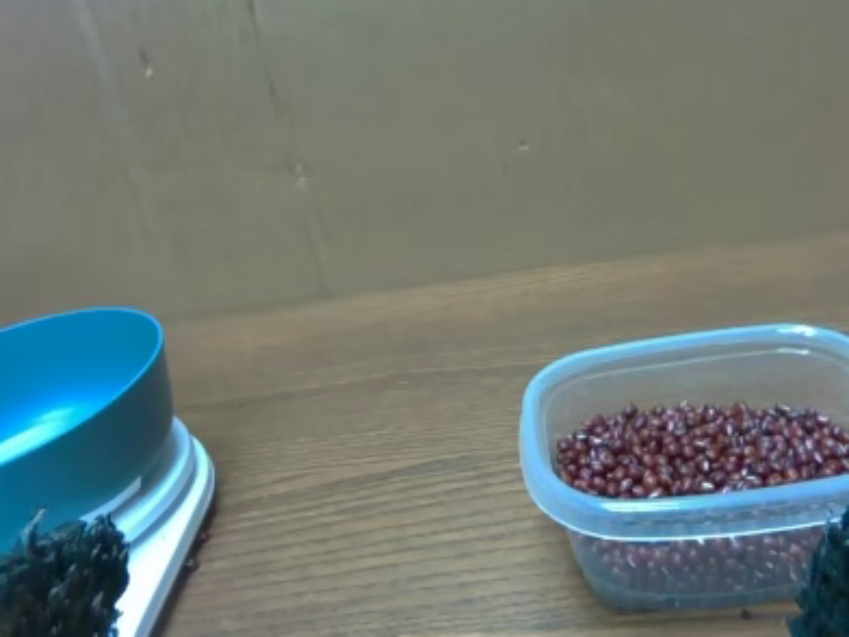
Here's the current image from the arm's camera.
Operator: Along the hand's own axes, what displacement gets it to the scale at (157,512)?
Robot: 15.8 centimeters left / 17.0 centimeters down / 20.3 centimeters forward
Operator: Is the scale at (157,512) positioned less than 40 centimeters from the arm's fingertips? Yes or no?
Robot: yes
